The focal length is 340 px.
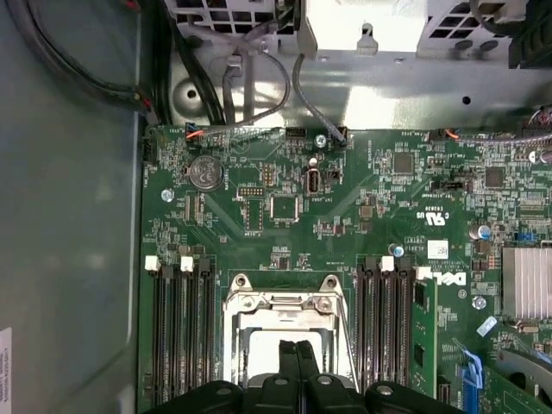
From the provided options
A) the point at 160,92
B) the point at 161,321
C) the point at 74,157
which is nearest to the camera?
the point at 74,157

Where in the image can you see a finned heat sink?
(525, 280)

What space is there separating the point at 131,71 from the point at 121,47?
16mm

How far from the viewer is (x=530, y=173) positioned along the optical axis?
8.39 inches

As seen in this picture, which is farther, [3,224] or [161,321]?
[161,321]

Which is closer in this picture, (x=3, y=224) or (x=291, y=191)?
(x=3, y=224)

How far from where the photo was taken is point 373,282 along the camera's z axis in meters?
0.206

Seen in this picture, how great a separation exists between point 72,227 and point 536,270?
0.251m

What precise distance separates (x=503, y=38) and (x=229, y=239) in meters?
0.219

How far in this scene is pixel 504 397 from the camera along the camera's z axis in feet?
0.582

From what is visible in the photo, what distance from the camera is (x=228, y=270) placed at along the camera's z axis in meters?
0.211

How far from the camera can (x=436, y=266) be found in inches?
8.33

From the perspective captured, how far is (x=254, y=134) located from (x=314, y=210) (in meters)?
0.060

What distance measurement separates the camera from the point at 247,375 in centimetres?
20.3

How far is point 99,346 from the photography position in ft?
0.554

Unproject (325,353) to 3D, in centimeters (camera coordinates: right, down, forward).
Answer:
(3.0, 8.6, 20.6)

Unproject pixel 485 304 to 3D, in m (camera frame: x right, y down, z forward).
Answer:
(0.129, 0.057, 0.209)

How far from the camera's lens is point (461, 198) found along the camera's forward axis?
0.213 metres
